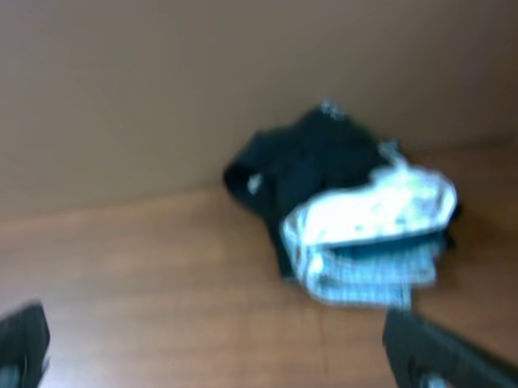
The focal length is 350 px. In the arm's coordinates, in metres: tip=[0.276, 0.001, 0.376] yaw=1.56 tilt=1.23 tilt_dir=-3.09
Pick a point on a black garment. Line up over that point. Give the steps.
Black garment: at (307, 162)
Where the gripper would land: below the picture
Gap right in the picture ~ 0.073 m
Gap up in the picture ~ 0.328 m
Picture right, in the arm's axes = (cos(yaw), sin(yaw)) = (cos(1.56), sin(1.56)) = (0.011, 1.000)
Picture up, in the arm's axes = (-sin(yaw), cos(yaw)) = (-1.000, 0.011)
Move = gap right * picture right + gap up * picture up = 0.073 * (0.011, 1.000) + 0.328 * (-1.000, 0.011) = (-0.327, 0.077) m
Target = tip + move = (0.276, 0.001) + (-0.327, 0.077) = (-0.051, 0.078) m
Length of the move = sqrt((-0.327)**2 + 0.077**2) = 0.336 m
Already lined up (within 0.02 m)? 0.336 >= 0.02, so no
